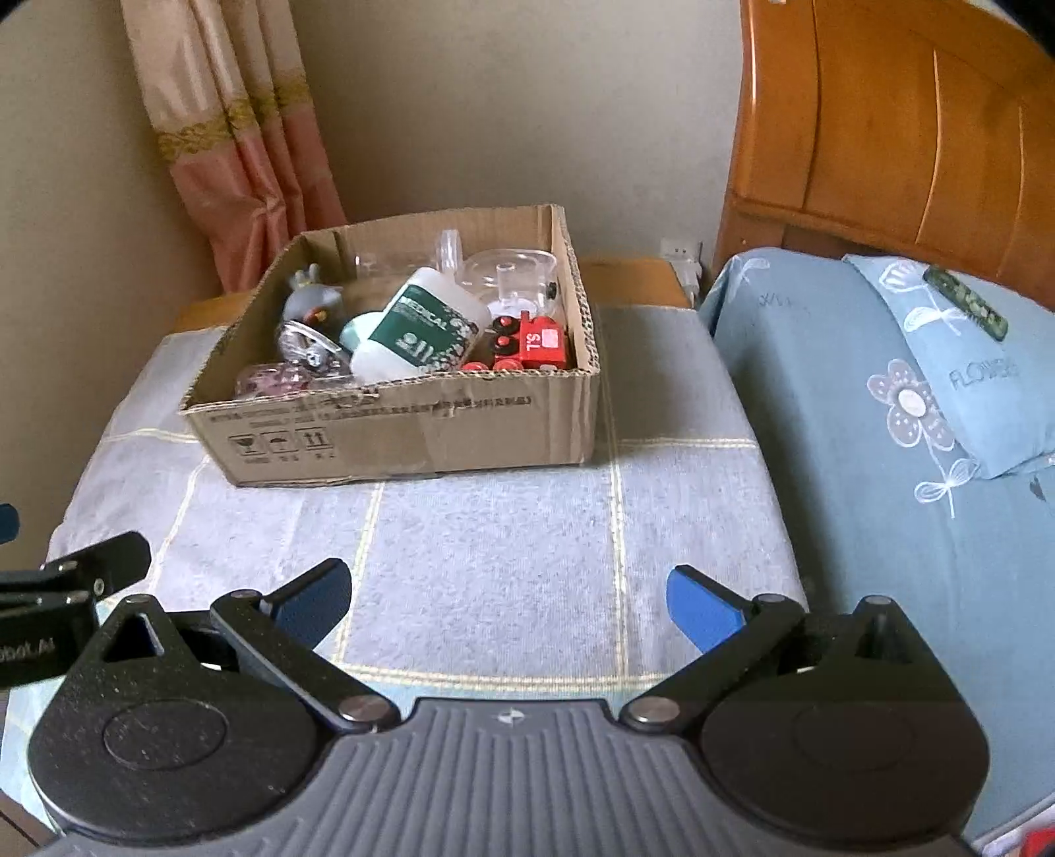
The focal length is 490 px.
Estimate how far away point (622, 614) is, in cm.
24.5
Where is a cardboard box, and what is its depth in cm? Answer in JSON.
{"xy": [452, 420], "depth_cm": 26.7}
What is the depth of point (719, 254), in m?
0.756
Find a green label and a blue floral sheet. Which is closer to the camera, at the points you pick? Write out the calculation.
Green label: pixel (426, 331), depth ~ 30.0 cm
Blue floral sheet: pixel (884, 504), depth ~ 38.7 cm
Compare the depths: 30.0 < 38.7
Closer to the camera: green label
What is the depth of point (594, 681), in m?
0.223
